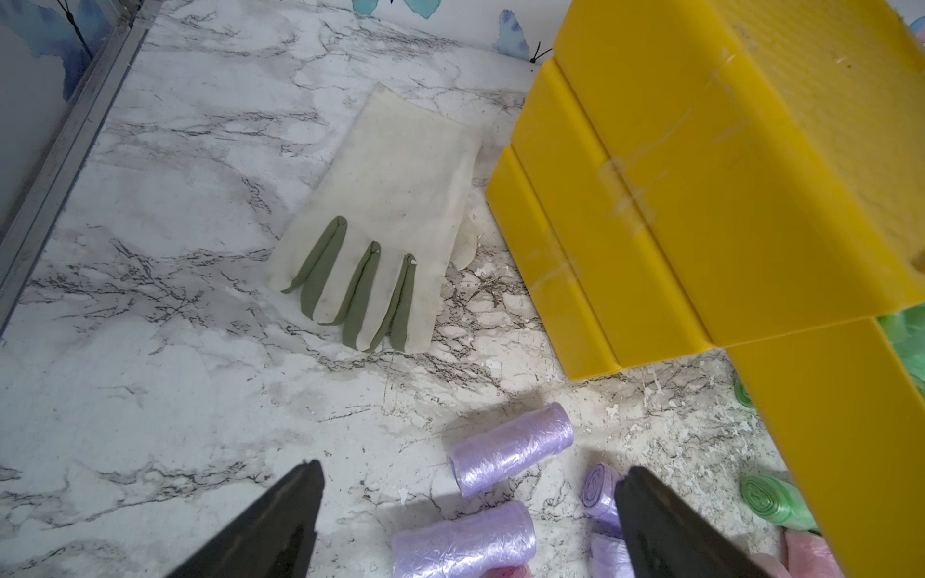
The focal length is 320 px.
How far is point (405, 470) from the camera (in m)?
0.255
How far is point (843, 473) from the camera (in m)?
0.143
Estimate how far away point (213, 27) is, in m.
0.339
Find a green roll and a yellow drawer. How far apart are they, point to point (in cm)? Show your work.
Green roll: pixel (772, 498), depth ≈ 29.5 cm
Yellow drawer: pixel (560, 302), depth ≈ 27.8 cm
Gap across the image ≈ 26.1 cm
Depth gap = 29.5 − 27.8 = 1.7 cm
Straight-line distance = √(gap across the image² + depth gap²) = √(26.1² + 1.7²) = 26.2 cm
